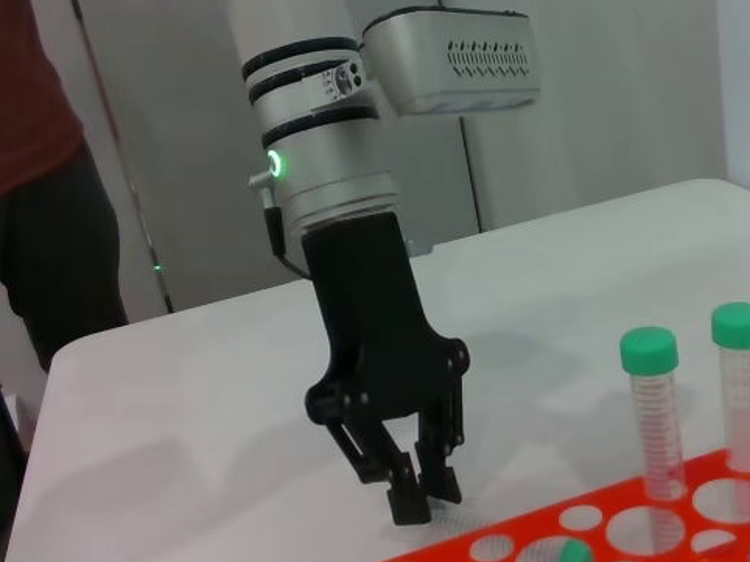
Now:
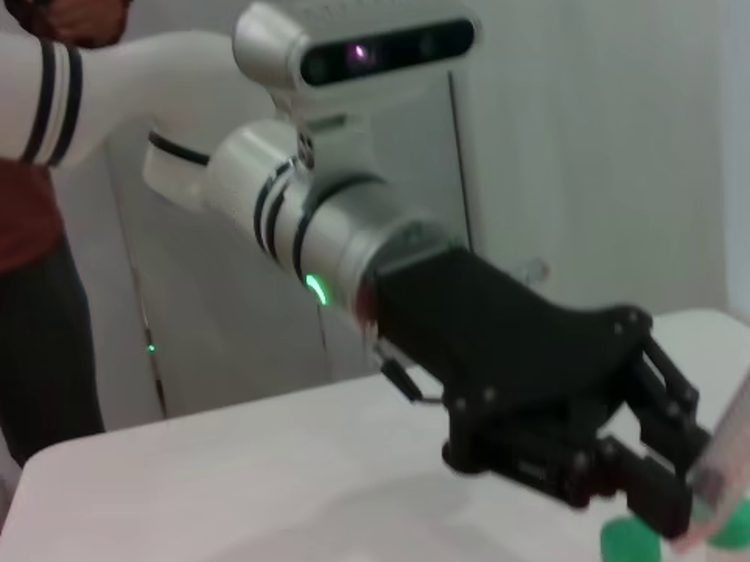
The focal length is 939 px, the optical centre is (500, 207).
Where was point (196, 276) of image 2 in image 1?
[196, 194]
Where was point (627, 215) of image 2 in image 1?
[622, 103]
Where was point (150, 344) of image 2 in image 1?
[156, 264]
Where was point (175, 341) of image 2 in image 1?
[178, 257]
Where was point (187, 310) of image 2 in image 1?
[190, 228]
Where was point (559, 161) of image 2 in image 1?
[551, 55]
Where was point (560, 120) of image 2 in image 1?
[550, 13]
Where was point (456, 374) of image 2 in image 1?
moved
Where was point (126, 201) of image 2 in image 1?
[119, 122]
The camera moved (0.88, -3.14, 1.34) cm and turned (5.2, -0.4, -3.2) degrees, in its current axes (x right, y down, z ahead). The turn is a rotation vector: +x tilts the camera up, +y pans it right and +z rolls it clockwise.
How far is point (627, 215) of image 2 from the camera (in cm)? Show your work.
Match in image 1: (622, 103)
Lens distortion: small
With the camera's turn undone = (622, 103) rotated by (-5.2, 0.4, 3.2) degrees = (631, 196)
Parallax in y = 196 - 215 = -19 px
Pixels from centre = 196 - 207 = -11 px
Depth = (focal length · move down - pixels from centre · move ahead) / parallax = (939 · (-3.14) - (-11) · 1.34) / (-19) = (-2948.46 - (-14.74)) / (-19) = -2933.72 / (-19) = 154.4 cm
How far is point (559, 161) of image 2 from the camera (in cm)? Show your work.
Match in image 1: (551, 55)
Lens distortion: small
With the camera's turn undone = (551, 55) rotated by (-5.2, 0.4, 3.2) degrees = (563, 145)
Parallax in y = 145 - 161 = -16 px
Pixels from centre = 145 - 207 = -62 px
Depth = (focal length · move down - pixels from centre · move ahead) / parallax = (939 · (-3.14) - (-62) · 1.34) / (-16) = (-2948.46 - (-83.08)) / (-16) = -2865.38 / (-16) = 179.1 cm
